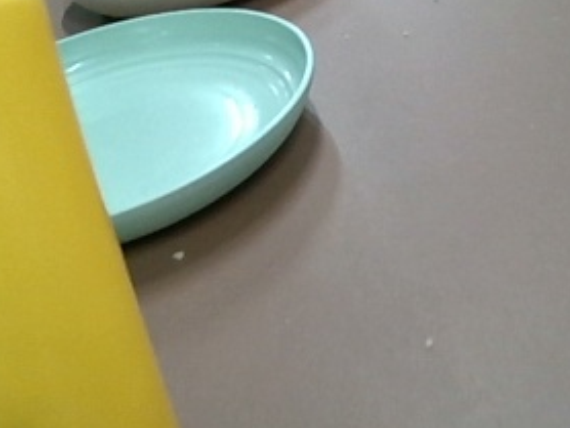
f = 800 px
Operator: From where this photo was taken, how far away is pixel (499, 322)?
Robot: 23.6 cm
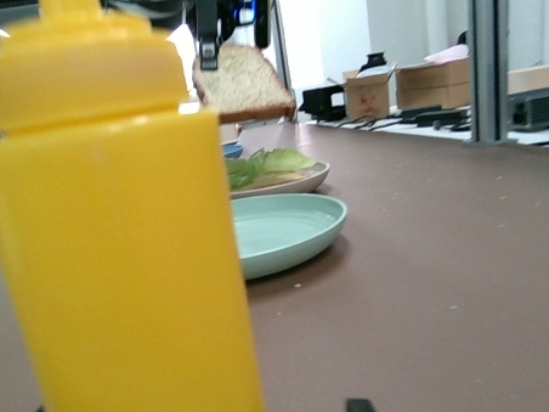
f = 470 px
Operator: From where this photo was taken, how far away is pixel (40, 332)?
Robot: 8.0 cm
